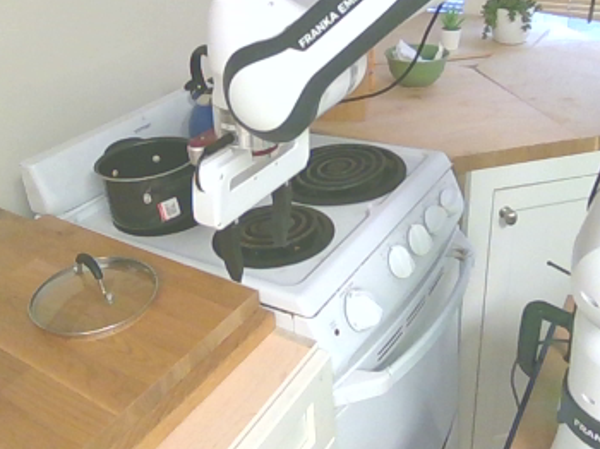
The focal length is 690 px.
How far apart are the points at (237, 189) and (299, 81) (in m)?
0.205
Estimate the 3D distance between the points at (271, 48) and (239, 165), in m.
0.190
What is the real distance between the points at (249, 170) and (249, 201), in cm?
3.7
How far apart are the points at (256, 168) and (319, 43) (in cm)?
24.6
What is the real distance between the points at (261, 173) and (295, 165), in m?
0.076
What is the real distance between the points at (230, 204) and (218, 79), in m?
0.141
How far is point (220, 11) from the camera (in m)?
0.732
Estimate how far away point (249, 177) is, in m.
0.803
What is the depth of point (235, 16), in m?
0.723
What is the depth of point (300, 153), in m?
0.885
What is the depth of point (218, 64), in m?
0.750
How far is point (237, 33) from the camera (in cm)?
72.8
